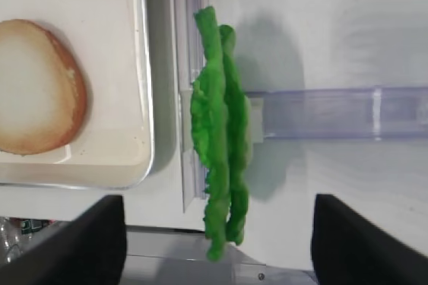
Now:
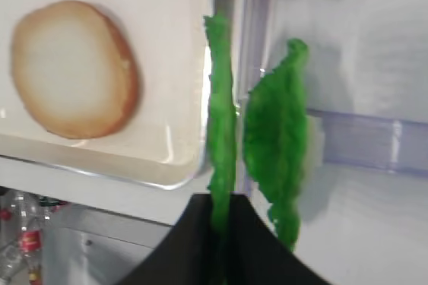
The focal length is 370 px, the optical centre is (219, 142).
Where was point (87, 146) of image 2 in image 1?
[43, 160]
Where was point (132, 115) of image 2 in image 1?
[85, 123]
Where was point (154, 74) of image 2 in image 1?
[100, 80]
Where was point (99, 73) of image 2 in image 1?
[44, 85]
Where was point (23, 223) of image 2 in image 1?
[7, 254]
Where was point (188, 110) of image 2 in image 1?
[138, 111]
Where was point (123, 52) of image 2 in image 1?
[67, 62]
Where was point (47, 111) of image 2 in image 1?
out of view
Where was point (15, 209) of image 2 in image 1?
out of view
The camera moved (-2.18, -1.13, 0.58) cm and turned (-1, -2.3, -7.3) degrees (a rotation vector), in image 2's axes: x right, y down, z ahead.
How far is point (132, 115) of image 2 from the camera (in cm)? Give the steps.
Same point in image 1: (85, 123)
Lens distortion: small
Without the rotation = (85, 123) rotated by (1, 2.3, 7.3) degrees = (105, 101)
Parallax in x = 105 − 132 = -27 px
Pixels from centre = 105 − 219 = -114 px
Depth = (focal length × move right − pixels from centre × move ahead) ÷ parallax = (370 × (-2.18) − (-114) × 0.58) ÷ (-27) = (-806.6 − (-66.12)) ÷ (-27) = -740.48 ÷ (-27) = 27.4 cm
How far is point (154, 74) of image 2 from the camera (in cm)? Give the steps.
Same point in image 1: (100, 80)
Lens distortion: small
Without the rotation = (100, 80) rotated by (1, 2.3, 7.3) degrees = (125, 61)
Parallax in x = 125 − 154 = -29 px
Pixels from centre = 125 − 219 = -94 px
Depth = (focal length × move right − pixels from centre × move ahead) ÷ parallax = (370 × (-2.18) − (-94) × 0.58) ÷ (-29) = (-806.6 − (-54.52)) ÷ (-29) = -752.08 ÷ (-29) = 25.9 cm
